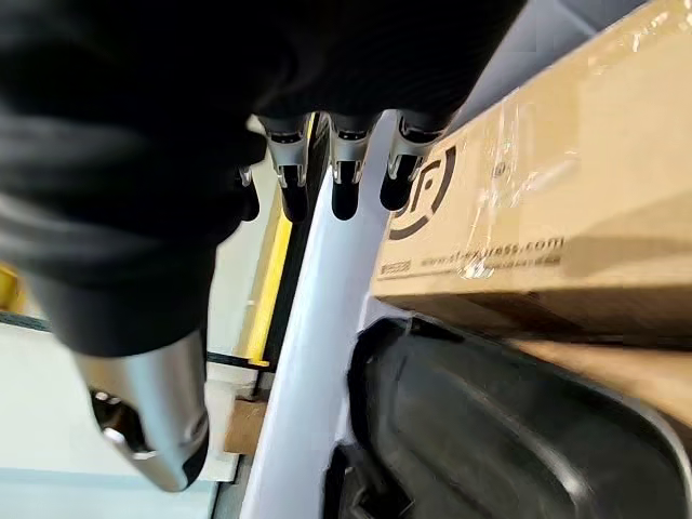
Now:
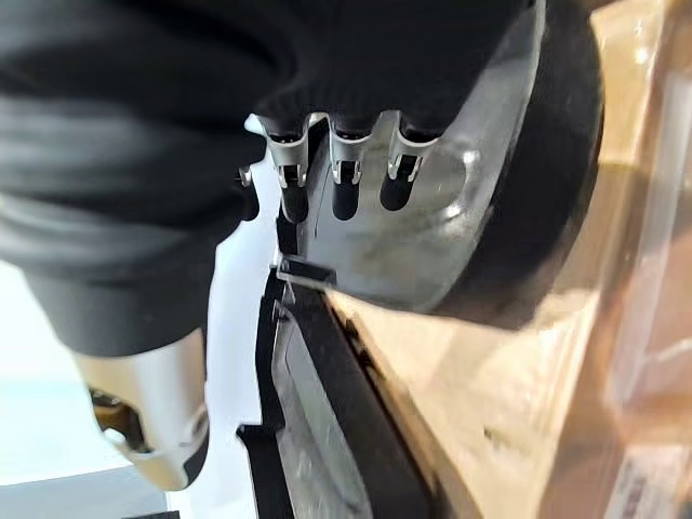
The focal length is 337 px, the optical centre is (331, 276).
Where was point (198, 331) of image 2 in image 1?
on the gripper
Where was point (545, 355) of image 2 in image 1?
out of view
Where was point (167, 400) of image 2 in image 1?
on the gripper
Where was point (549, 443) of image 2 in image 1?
out of view
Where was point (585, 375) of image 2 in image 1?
out of view
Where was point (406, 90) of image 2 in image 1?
on the gripper
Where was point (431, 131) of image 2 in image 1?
on the gripper
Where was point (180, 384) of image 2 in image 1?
on the gripper
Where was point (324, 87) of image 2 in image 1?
on the gripper
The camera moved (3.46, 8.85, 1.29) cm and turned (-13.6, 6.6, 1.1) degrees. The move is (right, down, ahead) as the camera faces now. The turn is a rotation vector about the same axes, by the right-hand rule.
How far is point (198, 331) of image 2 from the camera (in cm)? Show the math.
In image 1: it moves with the camera, so can't triangulate
Depth ≈ 6.3 cm
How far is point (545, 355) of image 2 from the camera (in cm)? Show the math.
In image 1: out of view, so can't triangulate
Depth ≈ 11.3 cm
